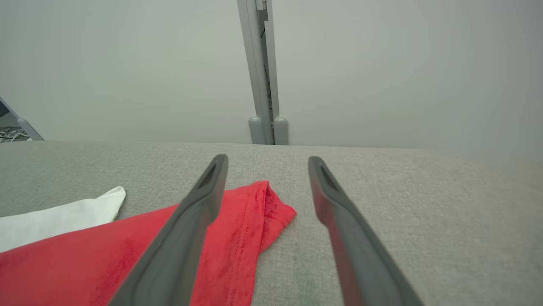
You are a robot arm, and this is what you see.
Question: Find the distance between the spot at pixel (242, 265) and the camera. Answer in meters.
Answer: Approx. 0.147 m.

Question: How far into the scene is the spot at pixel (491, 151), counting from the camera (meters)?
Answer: Approx. 0.493 m.

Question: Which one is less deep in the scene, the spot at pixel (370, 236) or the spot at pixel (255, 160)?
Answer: The spot at pixel (370, 236).

